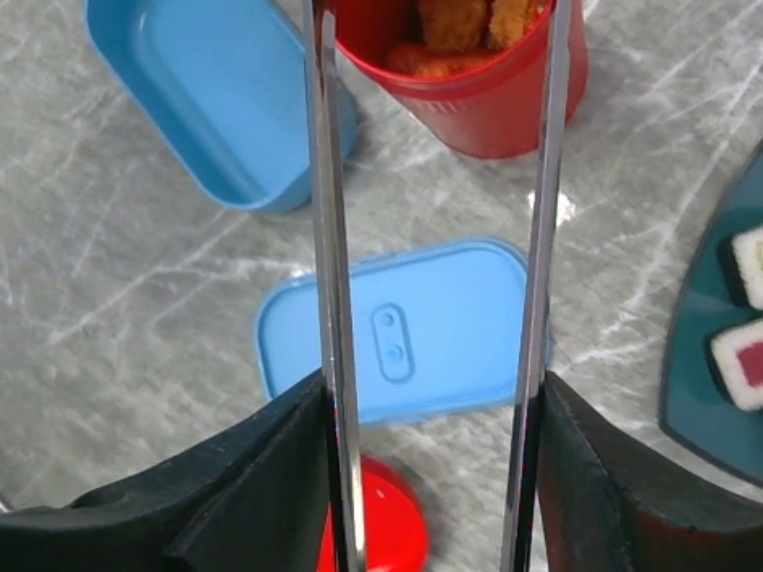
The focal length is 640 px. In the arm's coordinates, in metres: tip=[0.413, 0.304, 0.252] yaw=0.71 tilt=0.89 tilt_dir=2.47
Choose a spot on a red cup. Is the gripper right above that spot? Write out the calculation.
Red cup: at (482, 112)
Spot straight below the gripper: (541, 331)
Offset right in the image ~ -0.015 m
Offset up in the image ~ 0.101 m
Image right, in the arm's axes = (cos(yaw), sin(yaw)) = (cos(0.71), sin(0.71)) = (0.758, 0.652)
Image up, in the arm's axes = (-sin(yaw), cos(yaw)) = (-0.652, 0.758)
Move = offset right * image right + offset up * image up = -0.015 * (0.758, 0.652) + 0.101 * (-0.652, 0.758) = (-0.077, 0.067) m
Target = tip + move = (0.413, 0.304) + (-0.077, 0.067) = (0.336, 0.371) m
Distance to move = sqrt((-0.077)**2 + 0.067**2) = 0.102 m
Lined up (within 0.02 m)? 0.102 >= 0.02, so no
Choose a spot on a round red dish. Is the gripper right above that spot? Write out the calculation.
Round red dish: at (396, 525)
Spot straight below the gripper: (541, 331)
Offset right in the image ~ -0.084 m
Offset up in the image ~ -0.118 m
Image right, in the arm's axes = (cos(yaw), sin(yaw)) = (cos(0.71), sin(0.71)) = (0.758, 0.652)
Image up, in the arm's axes = (-sin(yaw), cos(yaw)) = (-0.652, 0.758)
Move = offset right * image right + offset up * image up = -0.084 * (0.758, 0.652) + (-0.118) * (-0.652, 0.758) = (0.013, -0.144) m
Target = tip + move = (0.413, 0.304) + (0.013, -0.144) = (0.426, 0.160) m
Distance to move = sqrt(0.013**2 + (-0.144)**2) = 0.145 m
Lined up (within 0.02 m)? 0.145 >= 0.02, so no
